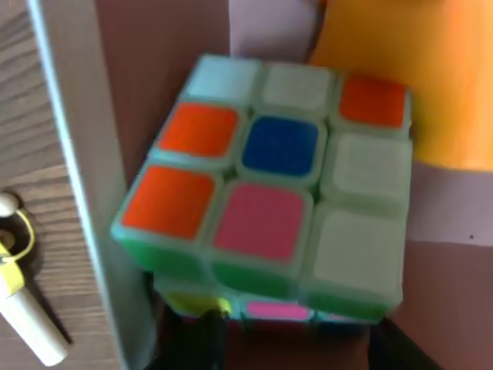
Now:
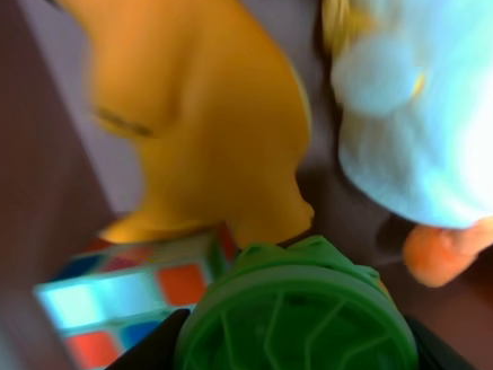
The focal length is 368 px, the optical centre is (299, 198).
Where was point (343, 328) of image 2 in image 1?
out of view
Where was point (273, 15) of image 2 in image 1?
out of view
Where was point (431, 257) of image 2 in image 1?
out of view
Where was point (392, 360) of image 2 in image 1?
moved
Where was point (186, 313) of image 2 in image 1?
on the gripper
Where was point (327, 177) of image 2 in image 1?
out of view
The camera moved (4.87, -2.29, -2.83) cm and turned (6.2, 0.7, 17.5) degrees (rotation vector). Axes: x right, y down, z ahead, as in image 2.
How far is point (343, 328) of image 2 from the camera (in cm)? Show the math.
Match in image 1: out of view, so can't triangulate
Depth ≈ 7.2 cm
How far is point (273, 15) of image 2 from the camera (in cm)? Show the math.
Match in image 1: out of view, so can't triangulate
Depth ≈ 14.4 cm
